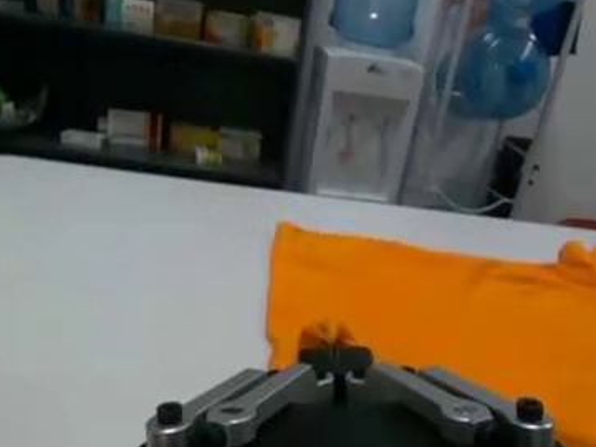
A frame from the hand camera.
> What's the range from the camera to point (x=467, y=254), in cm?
~59.4 cm
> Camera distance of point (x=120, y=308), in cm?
~40.2 cm
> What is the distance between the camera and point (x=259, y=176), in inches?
~69.6 in
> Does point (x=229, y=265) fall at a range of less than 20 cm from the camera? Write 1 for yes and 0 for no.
0
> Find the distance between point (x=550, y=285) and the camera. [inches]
~21.2 in
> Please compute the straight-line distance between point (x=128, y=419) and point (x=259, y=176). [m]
~1.483 m
